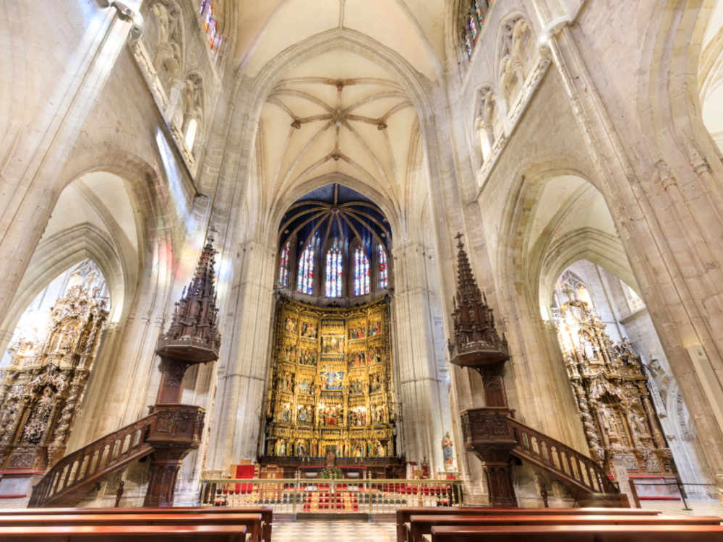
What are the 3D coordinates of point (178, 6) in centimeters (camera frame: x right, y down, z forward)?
(-439, -633, 873)

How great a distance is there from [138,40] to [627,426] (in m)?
18.7

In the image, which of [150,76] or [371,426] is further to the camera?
[371,426]

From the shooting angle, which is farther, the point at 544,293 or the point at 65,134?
the point at 544,293

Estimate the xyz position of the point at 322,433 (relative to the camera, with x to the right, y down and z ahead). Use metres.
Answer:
(-2.26, 9.08, 20.84)

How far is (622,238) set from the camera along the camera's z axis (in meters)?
5.12

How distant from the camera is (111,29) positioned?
5695 mm

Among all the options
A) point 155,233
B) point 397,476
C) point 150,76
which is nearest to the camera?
point 150,76

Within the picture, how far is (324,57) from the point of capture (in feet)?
51.0

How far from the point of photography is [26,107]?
4460 mm

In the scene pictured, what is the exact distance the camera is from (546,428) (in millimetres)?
7890

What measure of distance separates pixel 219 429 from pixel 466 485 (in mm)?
9802

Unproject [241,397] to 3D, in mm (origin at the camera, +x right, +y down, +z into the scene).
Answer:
(-4929, 5156, 15104)

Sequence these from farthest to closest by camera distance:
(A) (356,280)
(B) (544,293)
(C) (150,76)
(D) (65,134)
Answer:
1. (A) (356,280)
2. (B) (544,293)
3. (C) (150,76)
4. (D) (65,134)

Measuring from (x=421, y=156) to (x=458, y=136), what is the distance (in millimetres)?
6899

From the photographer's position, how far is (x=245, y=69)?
41.7 feet

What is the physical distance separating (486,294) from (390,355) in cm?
1334

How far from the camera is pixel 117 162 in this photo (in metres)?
6.62

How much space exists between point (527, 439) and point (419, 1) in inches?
552

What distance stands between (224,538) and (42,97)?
5.64 metres

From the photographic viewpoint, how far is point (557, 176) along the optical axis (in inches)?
340

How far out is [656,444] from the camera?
45.7 feet
